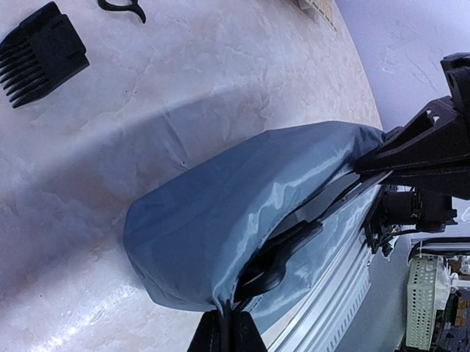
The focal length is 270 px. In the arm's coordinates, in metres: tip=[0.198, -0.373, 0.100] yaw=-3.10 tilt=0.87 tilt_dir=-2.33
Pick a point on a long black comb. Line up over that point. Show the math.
Long black comb: pixel (41, 53)
Spot straight below the gripper: (137, 280)
Gap right in the picture ≈ -0.071 m
Gap up in the picture ≈ 0.132 m
Picture right, in the arm's axes = (cos(yaw), sin(yaw)) = (cos(-3.10), sin(-3.10)) = (-0.999, -0.042)
Picture up, in the arm's axes = (-sin(yaw), cos(yaw)) = (0.042, -0.999)
Move = gap right × picture right + gap up × picture up = -0.071 × (-0.999, -0.042) + 0.132 × (0.042, -0.999) = (0.076, -0.129) m
New position = tip + move = (0.198, -0.373) + (0.076, -0.129) = (0.274, -0.502) m
Distance to move = √(0.076² + (-0.129)²) = 0.150 m
Already lined up (within 0.02 m)? 0.150 ≥ 0.02, so no
